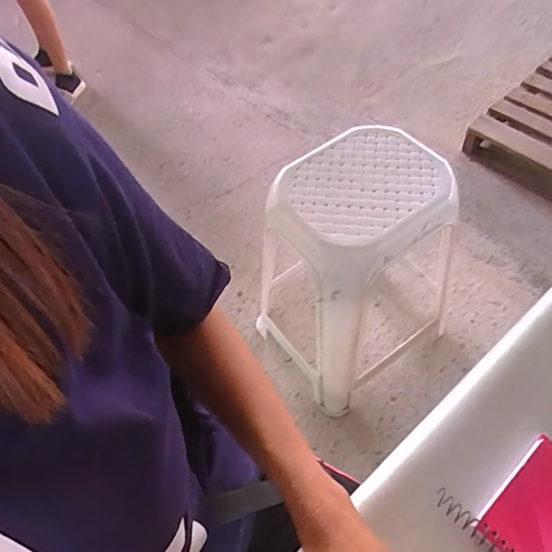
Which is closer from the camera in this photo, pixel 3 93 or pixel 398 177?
pixel 3 93

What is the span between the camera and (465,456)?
0.32 metres

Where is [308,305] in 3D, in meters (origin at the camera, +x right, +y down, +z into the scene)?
(0.095, 0.086, 1.290)

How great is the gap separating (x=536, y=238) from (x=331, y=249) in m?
0.83

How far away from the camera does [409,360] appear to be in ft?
3.78

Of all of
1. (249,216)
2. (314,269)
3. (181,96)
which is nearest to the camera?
(314,269)

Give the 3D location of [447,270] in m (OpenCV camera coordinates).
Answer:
(0.503, -0.017, 1.303)

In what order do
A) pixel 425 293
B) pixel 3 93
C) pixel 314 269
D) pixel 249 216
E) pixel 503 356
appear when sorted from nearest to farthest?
pixel 3 93, pixel 503 356, pixel 314 269, pixel 425 293, pixel 249 216

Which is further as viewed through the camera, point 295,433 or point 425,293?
point 425,293

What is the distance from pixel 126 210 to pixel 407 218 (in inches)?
23.15

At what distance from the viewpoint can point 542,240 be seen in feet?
4.09

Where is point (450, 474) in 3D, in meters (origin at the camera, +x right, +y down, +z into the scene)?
(0.123, 0.140, 0.314)

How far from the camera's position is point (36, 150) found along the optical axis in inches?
7.22

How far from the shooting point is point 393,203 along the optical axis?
0.75 meters

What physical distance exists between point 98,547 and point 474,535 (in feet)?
0.77

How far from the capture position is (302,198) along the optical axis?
0.78 metres

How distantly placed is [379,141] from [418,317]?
1.859 ft

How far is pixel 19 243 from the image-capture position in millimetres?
173

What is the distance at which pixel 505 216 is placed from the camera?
130.4cm

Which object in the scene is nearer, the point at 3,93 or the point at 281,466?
the point at 3,93

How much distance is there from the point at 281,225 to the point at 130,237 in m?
0.56

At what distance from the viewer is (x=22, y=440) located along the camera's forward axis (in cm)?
17.2

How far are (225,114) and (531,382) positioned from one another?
149.4 centimetres
